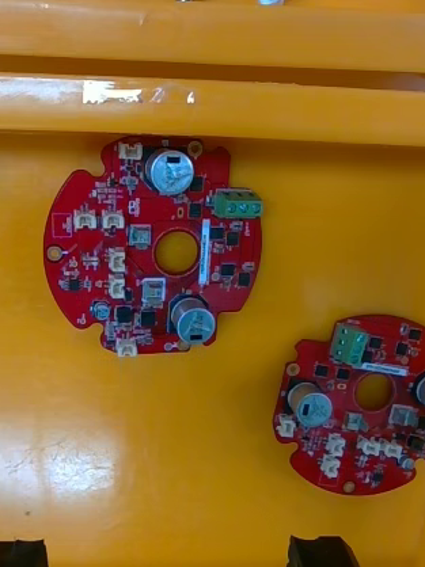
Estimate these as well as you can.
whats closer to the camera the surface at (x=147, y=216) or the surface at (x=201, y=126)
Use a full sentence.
The surface at (x=147, y=216) and the surface at (x=201, y=126) differ in depth, and the closer of them is the surface at (x=201, y=126).

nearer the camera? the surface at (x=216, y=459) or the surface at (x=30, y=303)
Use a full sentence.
Comparing the surface at (x=216, y=459) with the surface at (x=30, y=303), the nearer to the camera is the surface at (x=30, y=303).

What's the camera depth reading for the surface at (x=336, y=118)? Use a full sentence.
In camera coordinates, the surface at (x=336, y=118) has a depth of 16 centimetres.

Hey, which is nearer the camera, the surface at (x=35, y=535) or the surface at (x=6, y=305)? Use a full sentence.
In the comparison between the surface at (x=35, y=535) and the surface at (x=6, y=305), the closer to the camera is the surface at (x=6, y=305).

